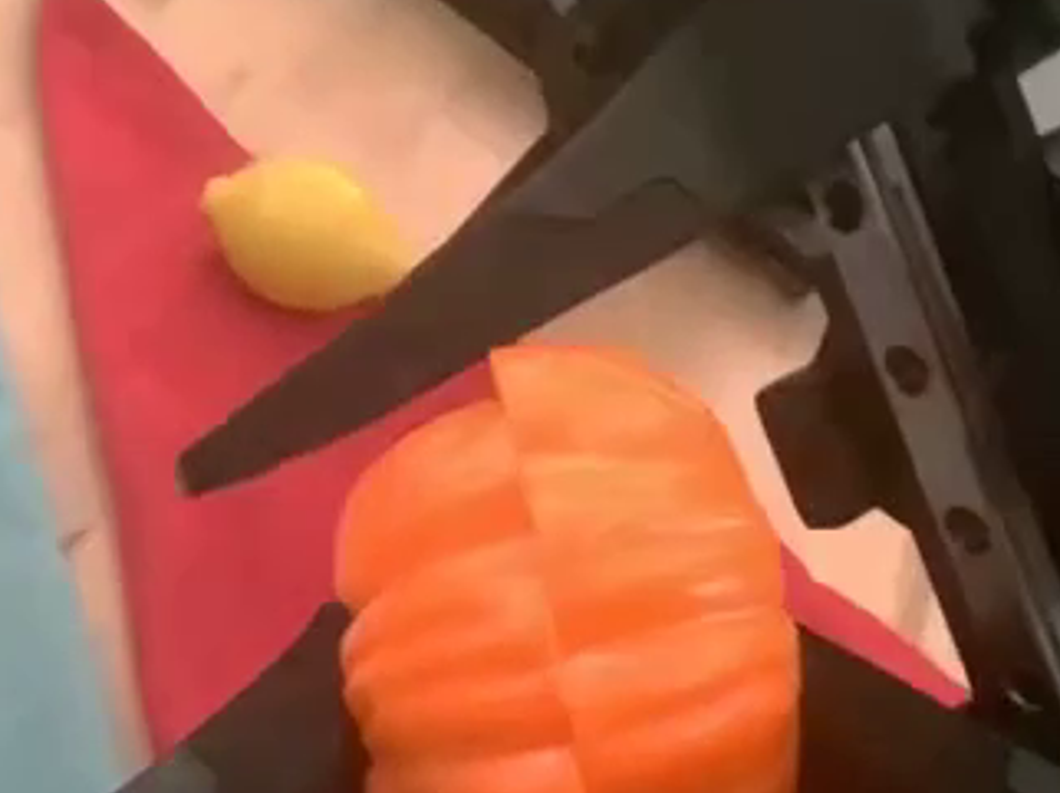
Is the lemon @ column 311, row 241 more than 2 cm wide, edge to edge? yes
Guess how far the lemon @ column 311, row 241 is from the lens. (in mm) 298 mm
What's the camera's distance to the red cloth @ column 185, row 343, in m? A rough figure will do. 0.30 m
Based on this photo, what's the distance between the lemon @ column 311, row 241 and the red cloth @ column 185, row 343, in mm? 45 mm
